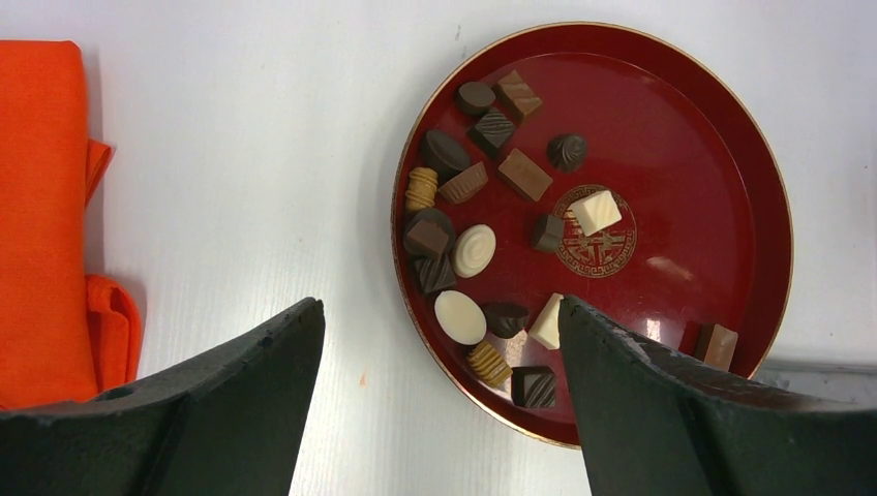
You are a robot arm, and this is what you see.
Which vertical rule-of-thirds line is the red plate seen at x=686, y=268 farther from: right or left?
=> Left.
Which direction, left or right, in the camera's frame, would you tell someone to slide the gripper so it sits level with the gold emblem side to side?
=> Right.
